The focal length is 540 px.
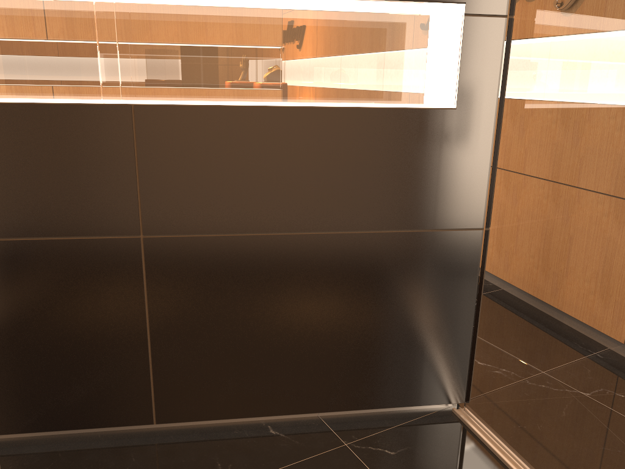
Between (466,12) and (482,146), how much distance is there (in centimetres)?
54

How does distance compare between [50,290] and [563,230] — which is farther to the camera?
[50,290]

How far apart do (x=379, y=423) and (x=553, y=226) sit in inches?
48.0

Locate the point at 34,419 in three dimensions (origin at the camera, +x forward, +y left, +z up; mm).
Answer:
(2337, 1200, -800)

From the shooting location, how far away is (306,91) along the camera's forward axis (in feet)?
6.97

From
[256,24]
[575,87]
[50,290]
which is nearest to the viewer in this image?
[575,87]

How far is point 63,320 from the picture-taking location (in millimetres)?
2234

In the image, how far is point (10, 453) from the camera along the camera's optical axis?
230cm

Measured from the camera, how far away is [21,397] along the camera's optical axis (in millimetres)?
2299

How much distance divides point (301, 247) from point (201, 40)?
2.96ft

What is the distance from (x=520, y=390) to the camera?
2235 mm

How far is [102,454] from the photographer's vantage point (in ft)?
7.57

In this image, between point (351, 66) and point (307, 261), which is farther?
point (307, 261)

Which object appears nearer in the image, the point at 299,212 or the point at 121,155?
the point at 121,155

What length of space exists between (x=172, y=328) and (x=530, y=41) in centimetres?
184

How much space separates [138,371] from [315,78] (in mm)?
1444

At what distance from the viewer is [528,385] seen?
218 centimetres

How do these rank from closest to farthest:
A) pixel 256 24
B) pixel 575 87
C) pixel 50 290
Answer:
pixel 575 87
pixel 256 24
pixel 50 290

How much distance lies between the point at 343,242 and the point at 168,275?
0.74 meters

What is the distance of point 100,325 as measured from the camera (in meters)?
2.26

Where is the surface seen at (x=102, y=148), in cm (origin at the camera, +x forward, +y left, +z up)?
(207, 80, 33)

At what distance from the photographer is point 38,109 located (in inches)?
78.7

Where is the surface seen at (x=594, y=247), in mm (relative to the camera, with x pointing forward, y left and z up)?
(1826, -950, -44)
